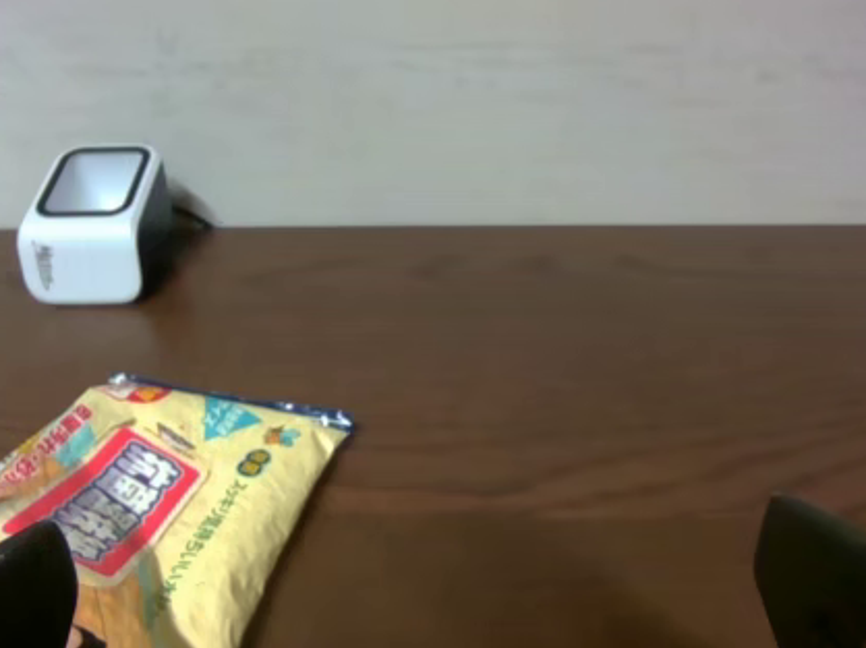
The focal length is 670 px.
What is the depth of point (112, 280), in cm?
48.2
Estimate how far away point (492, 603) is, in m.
0.274
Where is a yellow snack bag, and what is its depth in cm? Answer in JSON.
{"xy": [170, 473], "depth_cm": 29.2}
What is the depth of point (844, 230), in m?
0.590
